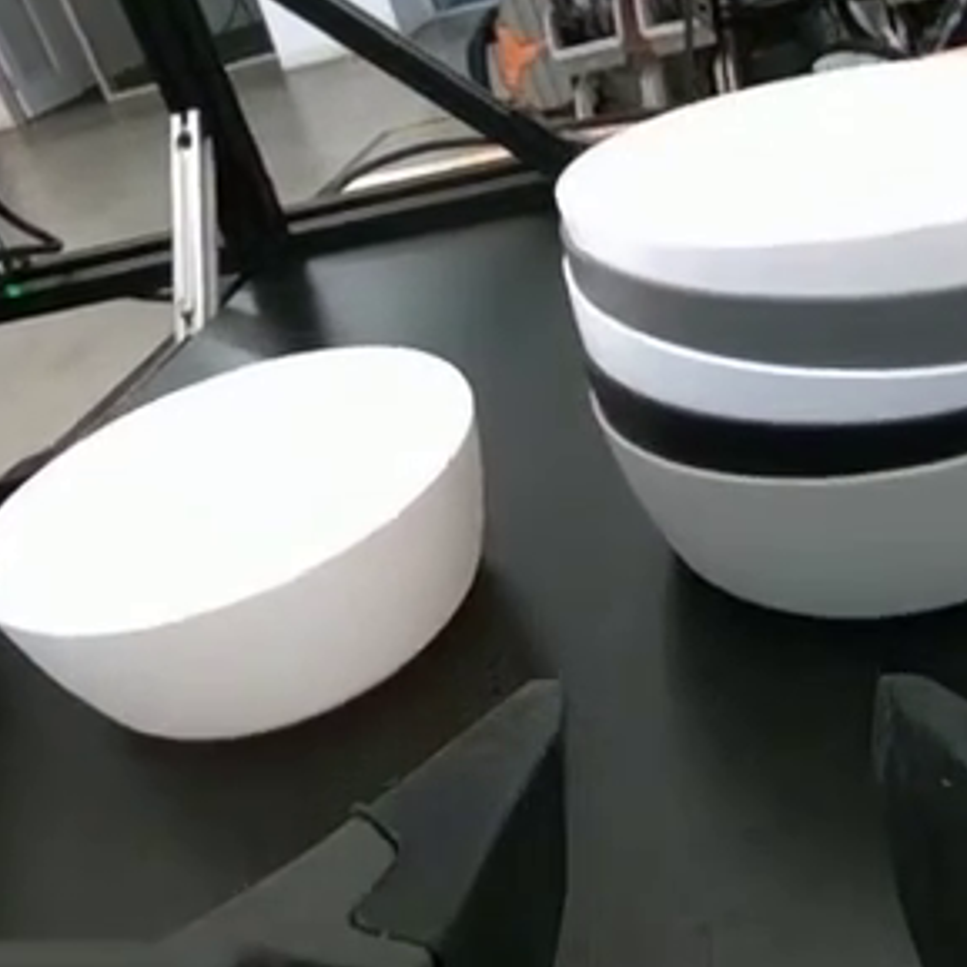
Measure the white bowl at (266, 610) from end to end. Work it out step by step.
Real span ≈ 12.9 cm
Edges: (19, 644), (475, 462)
Span in the image = √((475 - 19)² + (644 - 462)²) = 491 px
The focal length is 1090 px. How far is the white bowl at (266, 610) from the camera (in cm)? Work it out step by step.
Distance from the camera = focal length × real span / span in the image = 1090 × 12.9 / 491 = 28.6 cm
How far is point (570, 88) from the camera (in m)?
2.119
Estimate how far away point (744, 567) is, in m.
0.285
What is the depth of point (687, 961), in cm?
22.4
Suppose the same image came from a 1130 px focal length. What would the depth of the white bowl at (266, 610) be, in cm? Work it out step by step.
Distance from the camera = focal length × real span / span in the image = 1130 × 12.9 / 491 = 29.7 cm
